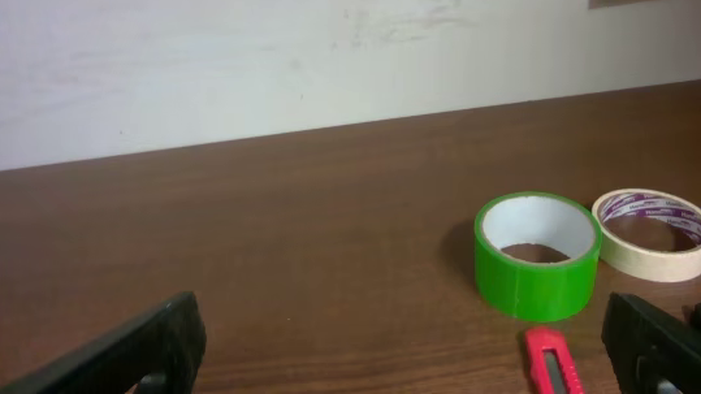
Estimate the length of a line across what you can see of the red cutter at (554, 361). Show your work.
Real size: about 2.6 cm
Edge pixels: (530, 370), (570, 356)
Size in the image = sqrt((570 - 530)^2 + (370 - 356)^2) = 42 px
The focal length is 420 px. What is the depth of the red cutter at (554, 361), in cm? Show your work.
Distance = focal length * real size / size in the image = 420 * 2.6 / 42 = 26.0 cm
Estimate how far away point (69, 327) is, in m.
0.329
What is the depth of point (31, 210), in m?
0.495
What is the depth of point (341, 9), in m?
0.551
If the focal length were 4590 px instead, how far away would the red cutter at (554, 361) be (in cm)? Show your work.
Distance = focal length * real size / size in the image = 4590 * 2.6 / 42 = 284.1 cm
